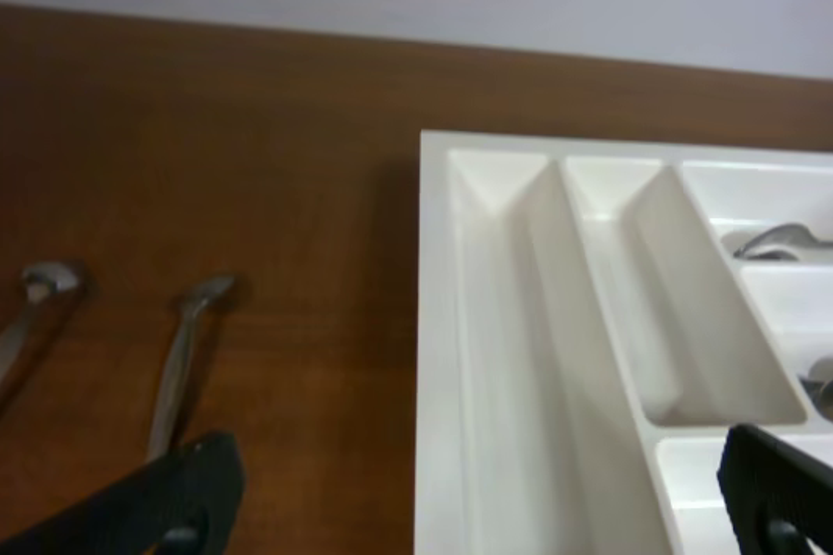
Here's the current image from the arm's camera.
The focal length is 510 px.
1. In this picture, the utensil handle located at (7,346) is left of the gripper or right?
left
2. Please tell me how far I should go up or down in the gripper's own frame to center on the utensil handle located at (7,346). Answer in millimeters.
down: 71 mm
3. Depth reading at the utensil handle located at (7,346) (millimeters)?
252 mm
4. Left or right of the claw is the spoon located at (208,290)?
left
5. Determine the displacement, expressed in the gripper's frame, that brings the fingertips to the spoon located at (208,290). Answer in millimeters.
left: 158 mm; down: 62 mm; forward: 183 mm
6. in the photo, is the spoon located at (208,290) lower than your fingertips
no
